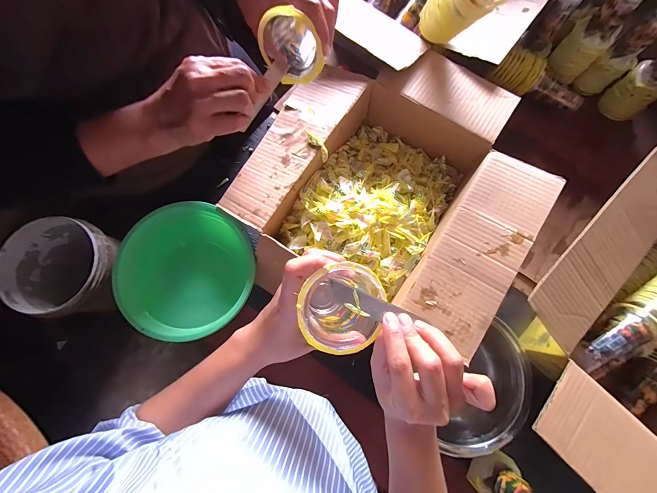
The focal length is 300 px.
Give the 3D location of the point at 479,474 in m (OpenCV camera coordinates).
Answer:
(0.249, 0.375, 0.492)

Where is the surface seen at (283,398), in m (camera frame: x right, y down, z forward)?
(-0.049, 0.168, 0.330)

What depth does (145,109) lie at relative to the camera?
1.021ft

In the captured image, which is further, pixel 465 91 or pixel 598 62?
pixel 598 62

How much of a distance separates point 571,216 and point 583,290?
237 millimetres

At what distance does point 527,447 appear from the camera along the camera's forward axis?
21.96 inches

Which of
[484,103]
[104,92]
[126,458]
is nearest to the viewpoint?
[126,458]

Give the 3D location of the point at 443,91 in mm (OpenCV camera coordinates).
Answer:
(199, -267, 515)

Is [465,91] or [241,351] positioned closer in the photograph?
[241,351]

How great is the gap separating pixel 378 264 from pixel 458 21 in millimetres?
405

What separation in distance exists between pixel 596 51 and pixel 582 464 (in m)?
0.728

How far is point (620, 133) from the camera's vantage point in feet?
2.094

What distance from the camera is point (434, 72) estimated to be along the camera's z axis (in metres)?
0.527

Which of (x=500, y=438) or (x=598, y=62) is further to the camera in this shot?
(x=598, y=62)

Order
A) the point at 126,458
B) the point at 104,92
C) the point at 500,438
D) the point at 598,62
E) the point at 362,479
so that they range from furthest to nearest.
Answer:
1. the point at 598,62
2. the point at 500,438
3. the point at 362,479
4. the point at 104,92
5. the point at 126,458

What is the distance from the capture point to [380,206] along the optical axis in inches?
19.66

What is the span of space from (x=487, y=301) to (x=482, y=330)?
1.70 inches

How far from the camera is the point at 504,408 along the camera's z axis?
0.487 meters

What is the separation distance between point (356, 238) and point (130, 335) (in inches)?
44.63

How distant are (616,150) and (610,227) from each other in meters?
0.339

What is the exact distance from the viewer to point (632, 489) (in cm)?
38.1

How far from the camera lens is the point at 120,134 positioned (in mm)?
317

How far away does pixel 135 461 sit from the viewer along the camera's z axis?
24.4 centimetres
